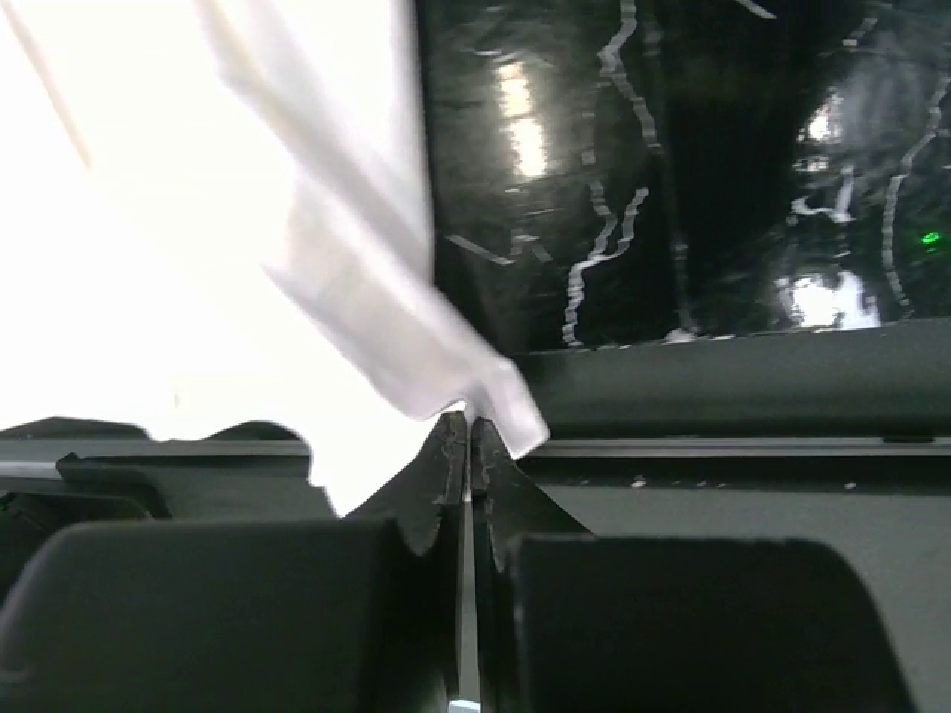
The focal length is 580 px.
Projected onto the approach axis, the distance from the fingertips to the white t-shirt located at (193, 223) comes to 5.4 cm.
